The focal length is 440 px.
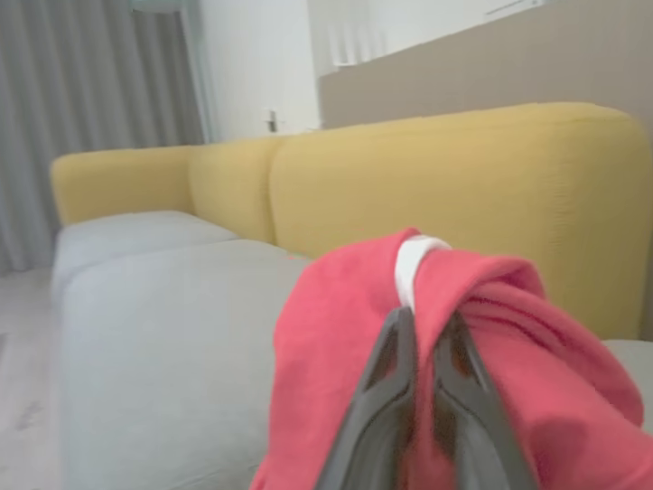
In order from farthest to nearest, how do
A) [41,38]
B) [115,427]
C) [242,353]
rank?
[41,38] → [242,353] → [115,427]

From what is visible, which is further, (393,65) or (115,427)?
(393,65)

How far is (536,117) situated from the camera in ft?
2.155

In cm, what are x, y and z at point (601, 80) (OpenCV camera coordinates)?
(51.2, -31.4, 76.9)

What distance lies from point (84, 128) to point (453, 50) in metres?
2.838

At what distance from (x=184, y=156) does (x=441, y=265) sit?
2.734 meters

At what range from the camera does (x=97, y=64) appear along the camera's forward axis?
3.262m

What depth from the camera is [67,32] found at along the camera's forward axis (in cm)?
316.7

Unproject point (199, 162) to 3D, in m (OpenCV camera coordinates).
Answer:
(-0.607, -0.400, 2.402)

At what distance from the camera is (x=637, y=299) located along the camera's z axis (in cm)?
71.4

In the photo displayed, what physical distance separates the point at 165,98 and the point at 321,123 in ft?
6.583

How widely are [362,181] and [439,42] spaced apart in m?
0.463

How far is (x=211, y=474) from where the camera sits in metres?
0.451

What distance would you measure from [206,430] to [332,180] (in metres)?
0.768

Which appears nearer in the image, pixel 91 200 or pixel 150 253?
pixel 150 253

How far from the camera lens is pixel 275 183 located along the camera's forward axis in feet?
4.998

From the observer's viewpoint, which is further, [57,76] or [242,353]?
[57,76]

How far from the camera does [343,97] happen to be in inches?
65.50

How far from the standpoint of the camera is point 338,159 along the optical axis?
44.37 inches

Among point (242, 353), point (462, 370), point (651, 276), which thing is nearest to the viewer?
point (462, 370)

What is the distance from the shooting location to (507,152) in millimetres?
665

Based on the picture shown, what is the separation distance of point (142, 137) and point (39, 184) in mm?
684

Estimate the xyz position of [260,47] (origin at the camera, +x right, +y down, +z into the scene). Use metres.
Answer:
(-0.292, -0.922, 2.266)
